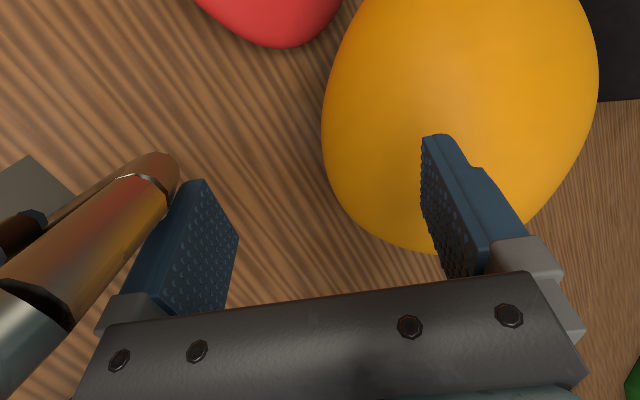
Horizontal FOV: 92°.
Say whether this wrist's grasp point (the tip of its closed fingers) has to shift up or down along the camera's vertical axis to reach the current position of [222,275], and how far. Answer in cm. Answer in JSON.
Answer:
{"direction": "down", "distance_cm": 3.3}

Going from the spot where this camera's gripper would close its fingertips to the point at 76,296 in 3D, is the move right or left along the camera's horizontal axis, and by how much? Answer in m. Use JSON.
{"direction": "left", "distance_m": 0.048}

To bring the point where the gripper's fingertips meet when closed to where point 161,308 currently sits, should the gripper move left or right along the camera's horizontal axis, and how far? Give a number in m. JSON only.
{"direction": "left", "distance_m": 0.045}

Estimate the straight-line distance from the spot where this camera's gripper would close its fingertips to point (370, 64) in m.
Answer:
0.12

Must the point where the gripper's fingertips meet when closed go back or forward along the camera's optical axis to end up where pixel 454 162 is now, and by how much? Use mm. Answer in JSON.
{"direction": "back", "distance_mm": 33}

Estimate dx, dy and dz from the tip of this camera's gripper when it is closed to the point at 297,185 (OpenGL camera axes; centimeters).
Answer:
(-2.3, 1.2, -19.3)

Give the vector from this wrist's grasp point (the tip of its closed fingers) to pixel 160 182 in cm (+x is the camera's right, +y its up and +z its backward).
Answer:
(-5.0, 0.3, 3.2)

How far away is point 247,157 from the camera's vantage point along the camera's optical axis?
0.29 meters

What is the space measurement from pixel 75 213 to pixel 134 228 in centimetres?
1.3

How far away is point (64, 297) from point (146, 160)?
0.214 ft

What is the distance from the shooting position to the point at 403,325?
0.06m

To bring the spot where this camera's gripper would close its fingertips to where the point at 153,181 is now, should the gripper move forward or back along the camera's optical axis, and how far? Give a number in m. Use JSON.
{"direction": "back", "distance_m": 0.034}

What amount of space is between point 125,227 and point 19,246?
6.0cm

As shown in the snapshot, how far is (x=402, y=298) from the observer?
0.208 ft

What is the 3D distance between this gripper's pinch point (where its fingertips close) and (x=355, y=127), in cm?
11.1

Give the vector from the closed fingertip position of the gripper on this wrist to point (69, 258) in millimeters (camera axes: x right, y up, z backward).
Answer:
(-51, -15, 67)

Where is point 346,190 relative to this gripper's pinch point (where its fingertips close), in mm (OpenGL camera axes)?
(23, 5, -128)

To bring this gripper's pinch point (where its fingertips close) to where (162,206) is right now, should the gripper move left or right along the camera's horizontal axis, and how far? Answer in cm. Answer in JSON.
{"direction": "left", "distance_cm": 4.8}

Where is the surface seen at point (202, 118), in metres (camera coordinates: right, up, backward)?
(-0.102, 0.071, -0.270)

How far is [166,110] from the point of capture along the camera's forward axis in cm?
25.6
